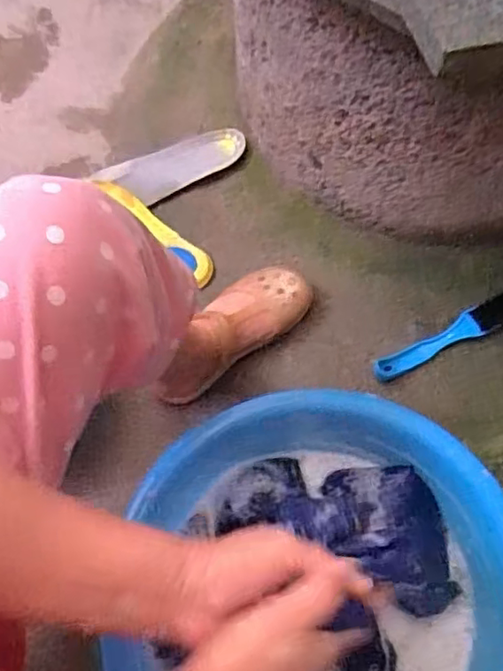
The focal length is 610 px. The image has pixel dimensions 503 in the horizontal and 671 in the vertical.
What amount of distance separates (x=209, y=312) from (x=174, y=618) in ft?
1.550

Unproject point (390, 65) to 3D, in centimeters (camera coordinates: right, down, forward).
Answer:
(14.0, -26.9, 62.7)

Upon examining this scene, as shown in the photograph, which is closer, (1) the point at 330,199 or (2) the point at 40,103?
(1) the point at 330,199

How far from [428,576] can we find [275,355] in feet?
1.125

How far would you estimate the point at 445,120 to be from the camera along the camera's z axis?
662 millimetres

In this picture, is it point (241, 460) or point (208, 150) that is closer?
point (241, 460)

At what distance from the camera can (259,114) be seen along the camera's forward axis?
868 millimetres

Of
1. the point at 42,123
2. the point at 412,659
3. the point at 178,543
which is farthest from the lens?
the point at 42,123

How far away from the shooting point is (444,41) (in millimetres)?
476

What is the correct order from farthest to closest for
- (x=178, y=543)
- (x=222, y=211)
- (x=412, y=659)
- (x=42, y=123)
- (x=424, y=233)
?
(x=42, y=123)
(x=222, y=211)
(x=424, y=233)
(x=412, y=659)
(x=178, y=543)

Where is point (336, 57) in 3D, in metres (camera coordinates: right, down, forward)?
(0.092, -0.293, 0.668)

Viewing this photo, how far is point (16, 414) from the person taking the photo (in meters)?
0.354

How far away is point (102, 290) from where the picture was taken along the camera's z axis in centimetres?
36.6

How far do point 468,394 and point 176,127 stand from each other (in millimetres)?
636

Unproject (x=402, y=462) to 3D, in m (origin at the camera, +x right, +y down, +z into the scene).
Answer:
(0.161, 0.136, 0.632)

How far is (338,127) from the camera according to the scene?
740 millimetres

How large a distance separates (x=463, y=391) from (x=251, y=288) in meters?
0.301

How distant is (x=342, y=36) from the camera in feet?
2.090

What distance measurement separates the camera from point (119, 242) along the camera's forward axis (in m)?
0.377

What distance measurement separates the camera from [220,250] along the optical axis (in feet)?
2.902

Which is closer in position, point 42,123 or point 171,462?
point 171,462

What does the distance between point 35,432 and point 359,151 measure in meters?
0.536

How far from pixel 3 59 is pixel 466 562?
1.095 metres
